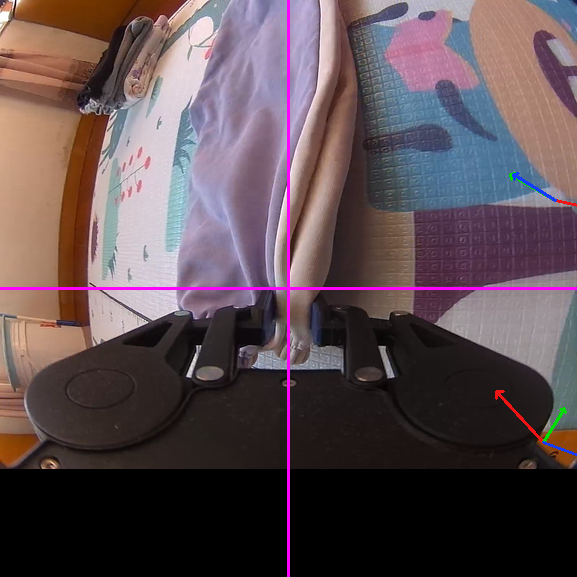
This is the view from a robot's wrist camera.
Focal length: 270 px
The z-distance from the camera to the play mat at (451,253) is 5.3 in.
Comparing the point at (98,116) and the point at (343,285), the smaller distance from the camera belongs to the point at (343,285).
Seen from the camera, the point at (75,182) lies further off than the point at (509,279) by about 40.5 in.
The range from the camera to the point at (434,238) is 5.5 in.
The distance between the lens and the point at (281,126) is 7.5 in.
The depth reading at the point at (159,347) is 2.7 in.
